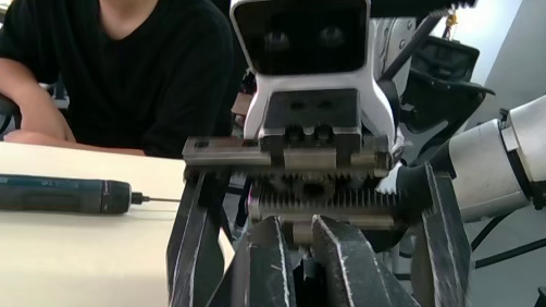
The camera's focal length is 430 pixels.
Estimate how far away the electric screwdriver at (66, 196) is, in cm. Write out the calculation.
Actual span ~ 3.9 cm
Edges: (66, 212), (67, 177)
Apparent span = sqrt((67 - 66)**2 + (212 - 177)**2) = 35 px
Depth = focal length * actual span / apparent span = 430 * 3.9 / 35 = 47.9 cm
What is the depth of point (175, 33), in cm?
85.2
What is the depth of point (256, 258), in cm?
7.3
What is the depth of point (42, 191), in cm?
47.1
